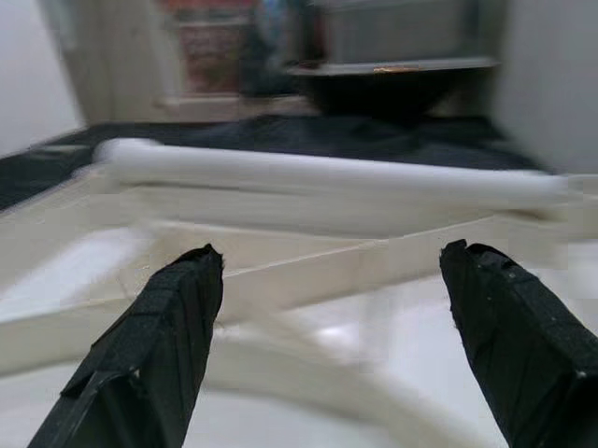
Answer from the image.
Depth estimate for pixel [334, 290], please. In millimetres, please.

241 mm

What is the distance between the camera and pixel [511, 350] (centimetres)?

7 cm

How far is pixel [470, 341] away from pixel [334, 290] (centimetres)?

16 cm

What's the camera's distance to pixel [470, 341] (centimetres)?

9 cm

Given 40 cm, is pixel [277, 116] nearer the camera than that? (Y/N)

N

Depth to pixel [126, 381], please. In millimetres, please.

59 mm

